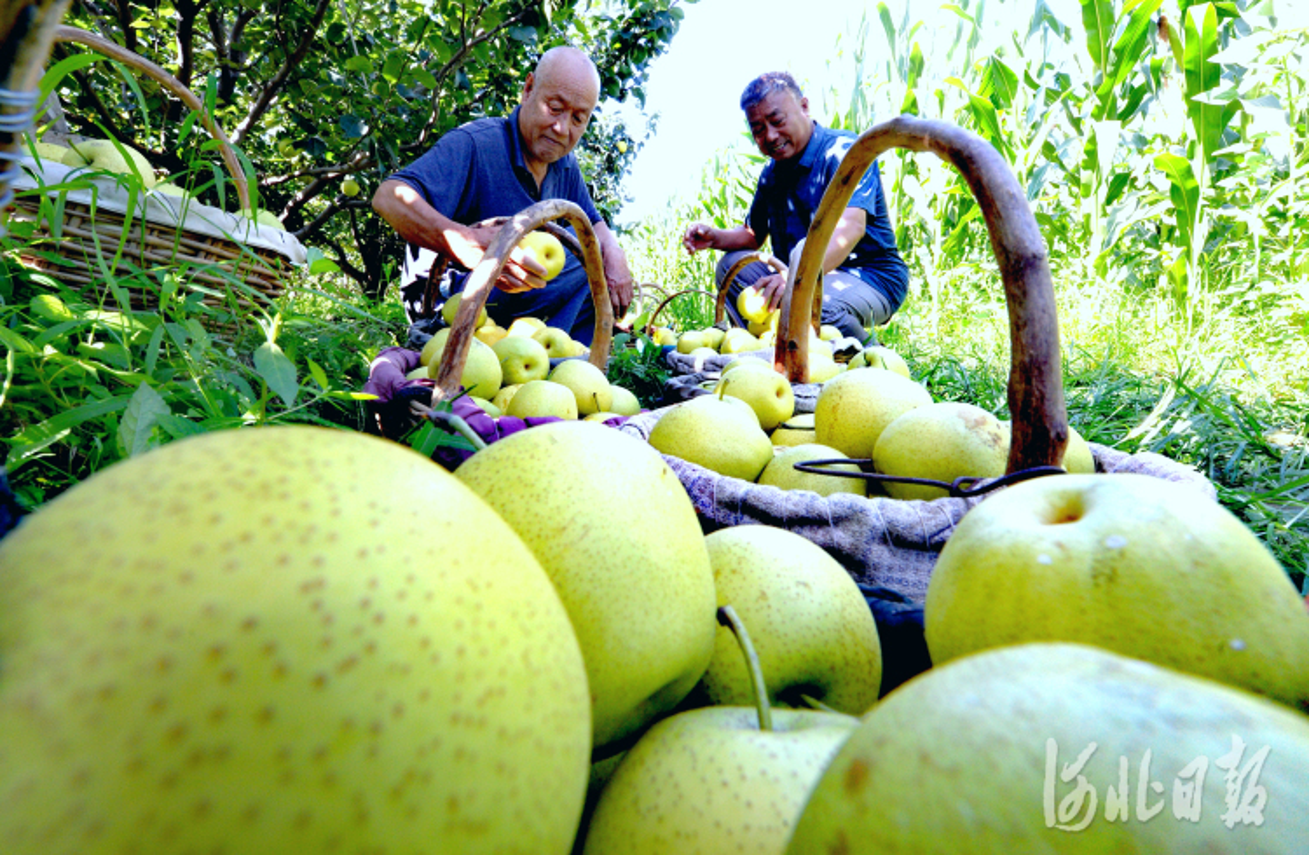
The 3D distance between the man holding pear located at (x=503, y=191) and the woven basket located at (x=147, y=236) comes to 118.2 cm.
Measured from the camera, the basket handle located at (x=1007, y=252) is 75.5 cm away.
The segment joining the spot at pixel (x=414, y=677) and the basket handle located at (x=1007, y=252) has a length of 65.3 cm.
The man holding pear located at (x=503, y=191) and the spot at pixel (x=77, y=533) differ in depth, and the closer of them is the spot at pixel (x=77, y=533).
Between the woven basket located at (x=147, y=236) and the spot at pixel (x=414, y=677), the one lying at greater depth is the woven basket located at (x=147, y=236).
